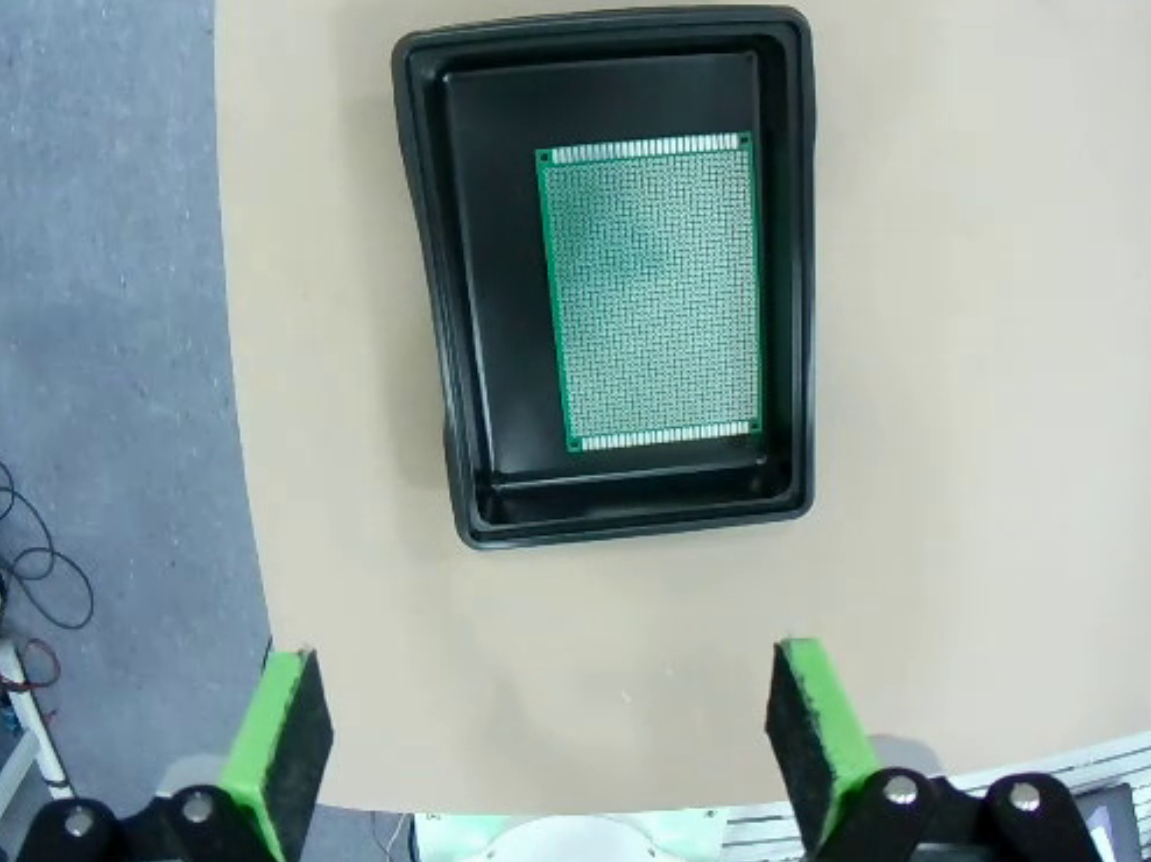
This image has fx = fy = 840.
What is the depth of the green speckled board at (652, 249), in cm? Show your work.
Real size ≈ 11.8 cm
Edge pixels: (644, 142), (667, 441)
Size in the image = √((667 − 644)² + (441 − 142)²) = 300 px
Depth = focal length × real size ÷ size in the image = 840 × 11.8 ÷ 300 = 33.0 cm
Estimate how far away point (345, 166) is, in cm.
29.6
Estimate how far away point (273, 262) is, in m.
0.308
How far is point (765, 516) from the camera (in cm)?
31.9
